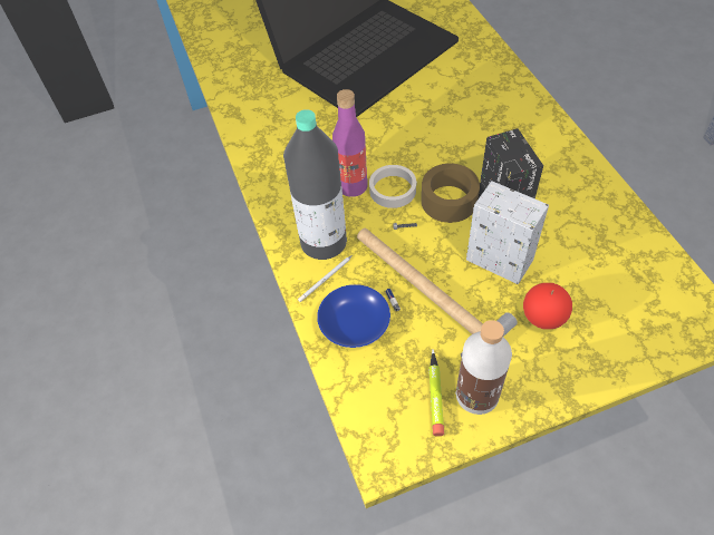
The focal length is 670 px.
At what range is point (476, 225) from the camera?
1.136 metres

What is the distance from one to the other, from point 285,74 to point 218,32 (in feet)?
0.807

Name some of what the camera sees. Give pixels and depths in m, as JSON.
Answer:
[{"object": "bottle", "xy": [316, 188], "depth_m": 1.084}, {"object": "hammer", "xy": [430, 287], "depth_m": 1.168}]

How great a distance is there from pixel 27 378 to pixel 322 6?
142.0cm

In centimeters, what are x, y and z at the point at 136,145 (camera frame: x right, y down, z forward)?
(-86.0, -47.7, 261.4)

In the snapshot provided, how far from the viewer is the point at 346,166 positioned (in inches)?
49.56

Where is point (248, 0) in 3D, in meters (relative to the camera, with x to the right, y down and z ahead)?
(-0.280, -0.687, 1.727)

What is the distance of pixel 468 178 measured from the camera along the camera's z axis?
128.2 cm

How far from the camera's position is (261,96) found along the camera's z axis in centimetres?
151.2

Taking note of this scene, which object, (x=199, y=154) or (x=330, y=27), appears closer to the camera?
(x=330, y=27)

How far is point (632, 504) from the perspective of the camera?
1.759 m

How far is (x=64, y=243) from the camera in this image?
235.0cm

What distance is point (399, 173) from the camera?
134.4 centimetres

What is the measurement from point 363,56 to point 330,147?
0.581 m

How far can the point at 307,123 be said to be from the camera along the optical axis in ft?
3.301

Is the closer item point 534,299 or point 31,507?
point 534,299

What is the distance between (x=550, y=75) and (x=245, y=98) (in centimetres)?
163.9

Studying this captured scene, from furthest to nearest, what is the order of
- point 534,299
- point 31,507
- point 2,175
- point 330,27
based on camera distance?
point 2,175
point 31,507
point 330,27
point 534,299
